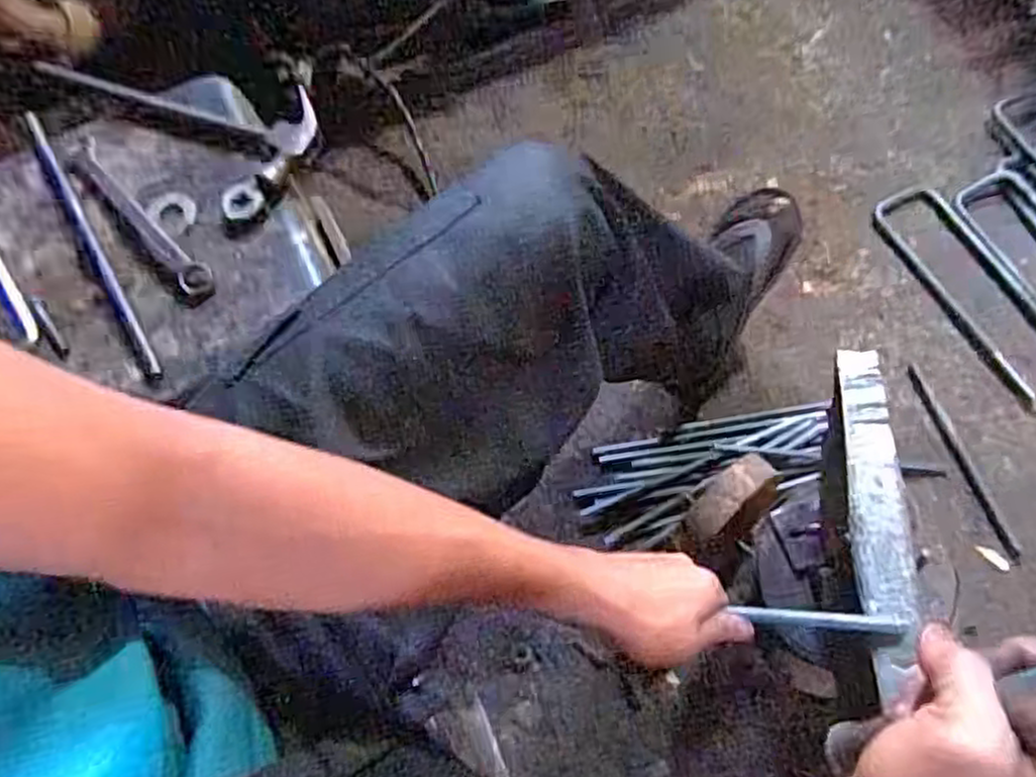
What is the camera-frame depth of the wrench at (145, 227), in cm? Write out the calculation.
Edges: (74, 149), (208, 298)
Physical size across the view ~ 17.5 cm
Size in the image = sqrt((208 - 74)**2 + (298 - 149)**2) = 200 px
Focal length ~ 750 px
Distance from the camera = focal length * physical size / size in the image = 750 * 17.5 / 200 = 65.6 cm
